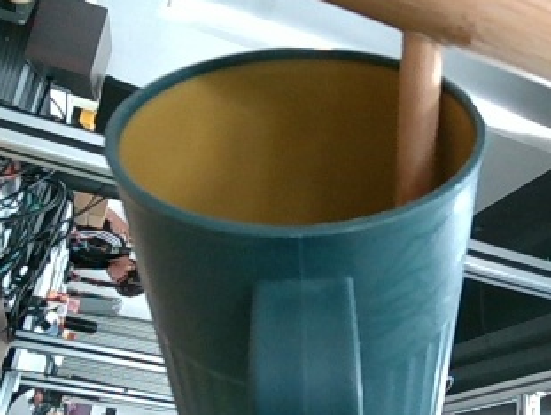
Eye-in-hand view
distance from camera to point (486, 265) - 35.9 inches
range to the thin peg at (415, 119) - 6.3 inches
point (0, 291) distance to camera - 57.8 inches
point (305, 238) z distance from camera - 4.6 inches
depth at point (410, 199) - 6.6 inches
